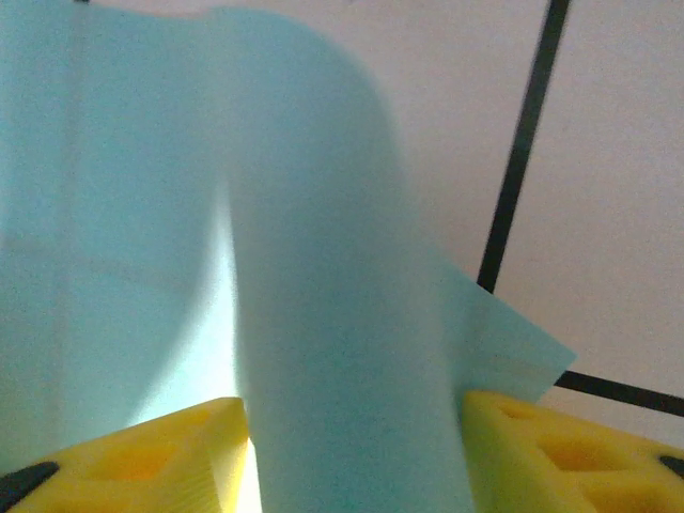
Answer this for the image: the spot at pixel (52, 121) closer to the camera than the spot at pixel (486, 415)? (Y/N)
=> N
Between the spot at pixel (548, 464) and the spot at pixel (576, 341), which is at greater depth? Tell me briefly.
=> The spot at pixel (576, 341), I'd say.
What's the distance from my viewpoint to the spot at pixel (284, 112)? Measure in millimeters. Tell me briefly.
=> Its depth is about 90 millimetres.
